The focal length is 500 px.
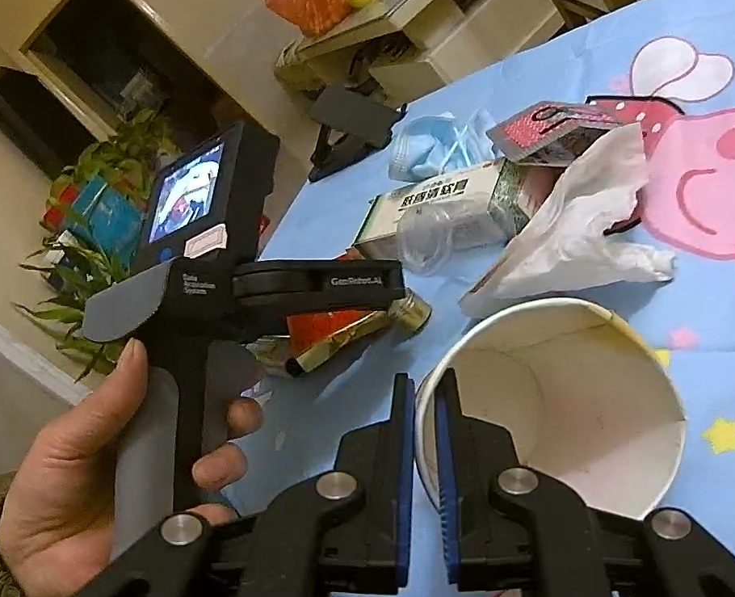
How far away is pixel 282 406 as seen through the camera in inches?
13.52

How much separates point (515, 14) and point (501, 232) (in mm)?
1376

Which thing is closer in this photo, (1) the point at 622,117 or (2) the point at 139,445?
(2) the point at 139,445

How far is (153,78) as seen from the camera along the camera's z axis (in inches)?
127.40

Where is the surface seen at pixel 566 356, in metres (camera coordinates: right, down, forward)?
(0.060, 0.018, 0.142)

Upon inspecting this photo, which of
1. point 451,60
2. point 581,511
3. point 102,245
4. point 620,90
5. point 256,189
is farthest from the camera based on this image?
point 451,60

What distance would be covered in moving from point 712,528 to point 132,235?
1059 millimetres

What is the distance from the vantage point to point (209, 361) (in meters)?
0.221

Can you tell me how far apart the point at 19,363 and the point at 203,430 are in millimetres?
618

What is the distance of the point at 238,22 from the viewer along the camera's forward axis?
2.959 m

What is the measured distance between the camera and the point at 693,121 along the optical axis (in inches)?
8.34

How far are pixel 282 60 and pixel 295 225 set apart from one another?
2.752 meters

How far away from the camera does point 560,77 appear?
33.0 cm

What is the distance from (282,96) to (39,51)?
1960 millimetres

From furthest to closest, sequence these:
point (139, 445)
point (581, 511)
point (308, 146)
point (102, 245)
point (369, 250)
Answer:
point (308, 146)
point (102, 245)
point (369, 250)
point (139, 445)
point (581, 511)

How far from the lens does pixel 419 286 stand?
0.311m

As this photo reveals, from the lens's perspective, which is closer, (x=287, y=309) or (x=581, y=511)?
(x=581, y=511)

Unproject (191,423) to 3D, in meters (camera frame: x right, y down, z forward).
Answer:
(-0.078, 0.056, 0.205)

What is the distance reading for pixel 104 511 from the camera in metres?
0.192

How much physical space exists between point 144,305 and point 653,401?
0.184 m

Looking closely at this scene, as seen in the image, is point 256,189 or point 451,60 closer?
point 256,189

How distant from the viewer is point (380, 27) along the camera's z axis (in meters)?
1.260

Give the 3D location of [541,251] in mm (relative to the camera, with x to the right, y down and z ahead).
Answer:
(70, -18, 190)
